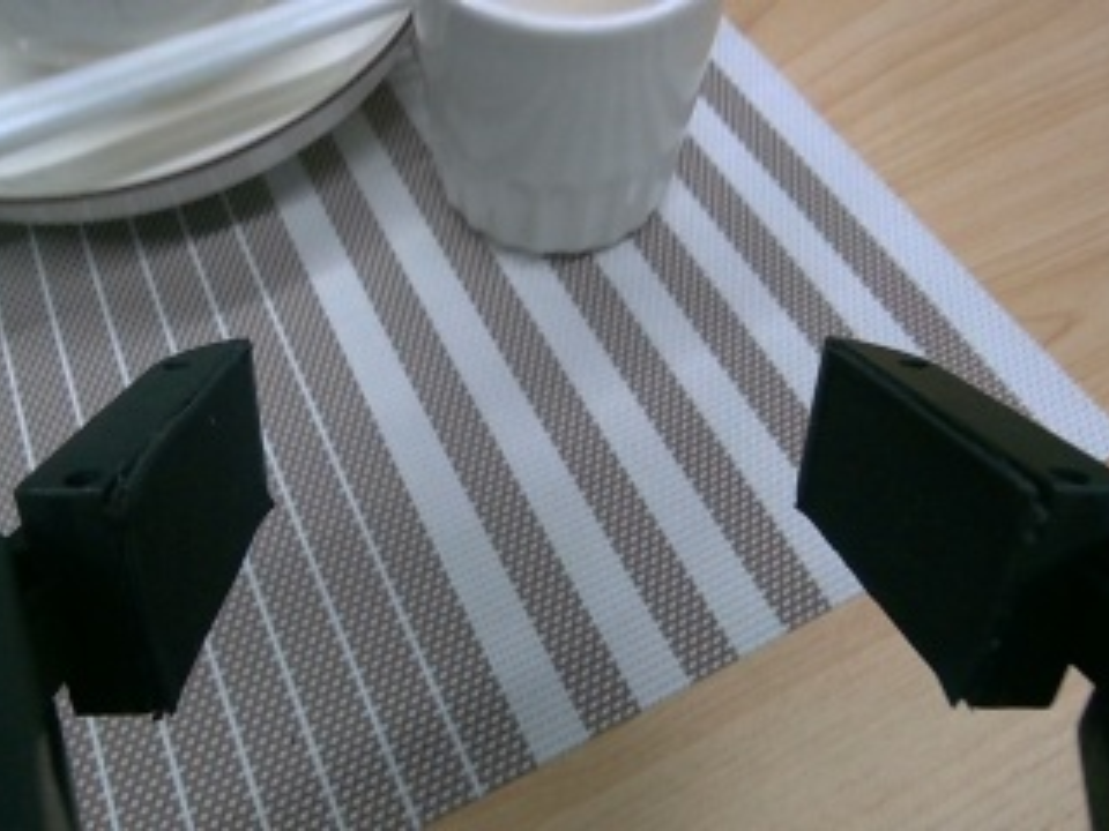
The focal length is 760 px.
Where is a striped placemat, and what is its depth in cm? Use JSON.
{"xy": [535, 548], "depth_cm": 16.1}
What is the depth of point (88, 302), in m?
0.192
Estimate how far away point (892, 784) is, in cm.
14.0
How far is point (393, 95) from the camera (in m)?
0.222
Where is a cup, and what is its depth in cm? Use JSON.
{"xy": [563, 77], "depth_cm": 14.2}
